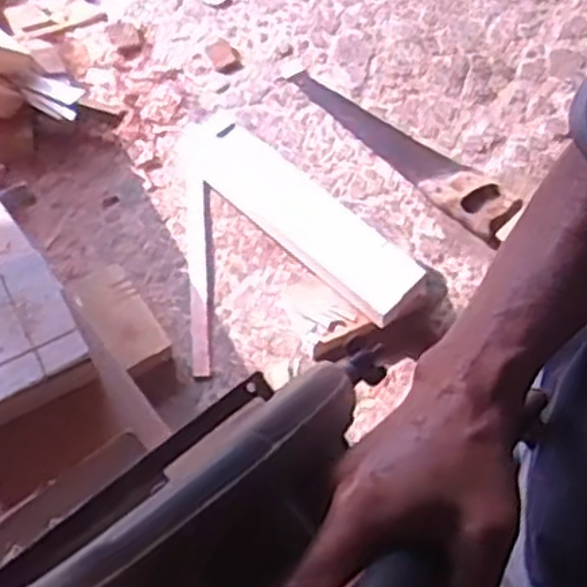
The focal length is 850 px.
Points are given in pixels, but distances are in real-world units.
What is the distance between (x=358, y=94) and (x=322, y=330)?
534mm

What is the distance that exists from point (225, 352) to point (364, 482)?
1.133m

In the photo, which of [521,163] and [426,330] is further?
[521,163]

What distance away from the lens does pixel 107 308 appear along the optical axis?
1446 mm

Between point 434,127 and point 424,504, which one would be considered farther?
point 434,127

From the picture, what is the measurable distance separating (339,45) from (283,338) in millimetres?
661

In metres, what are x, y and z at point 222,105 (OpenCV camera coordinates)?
(-0.140, -0.371, 1.665)

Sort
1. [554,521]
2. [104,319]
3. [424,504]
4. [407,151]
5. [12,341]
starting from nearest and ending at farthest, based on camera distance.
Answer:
1. [424,504]
2. [554,521]
3. [12,341]
4. [104,319]
5. [407,151]

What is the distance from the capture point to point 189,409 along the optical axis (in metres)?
1.430

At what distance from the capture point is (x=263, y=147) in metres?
1.579

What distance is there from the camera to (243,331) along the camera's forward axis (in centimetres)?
150.2

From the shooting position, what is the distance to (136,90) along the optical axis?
1.662 meters

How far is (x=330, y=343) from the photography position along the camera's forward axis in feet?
4.792

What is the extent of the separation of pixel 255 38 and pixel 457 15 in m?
0.440

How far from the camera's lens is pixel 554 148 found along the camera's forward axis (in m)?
1.671

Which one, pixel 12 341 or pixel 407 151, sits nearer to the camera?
pixel 12 341

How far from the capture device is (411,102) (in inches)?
66.30

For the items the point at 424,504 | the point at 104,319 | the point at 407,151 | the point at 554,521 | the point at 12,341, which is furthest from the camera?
the point at 407,151

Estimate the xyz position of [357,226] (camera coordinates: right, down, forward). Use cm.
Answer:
(11.3, -11.8, 149.4)

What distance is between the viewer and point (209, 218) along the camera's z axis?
1576 millimetres

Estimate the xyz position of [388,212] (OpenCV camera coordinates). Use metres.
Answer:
(0.181, -0.155, 1.599)

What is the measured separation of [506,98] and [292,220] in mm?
547

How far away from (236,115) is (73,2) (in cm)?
42.5
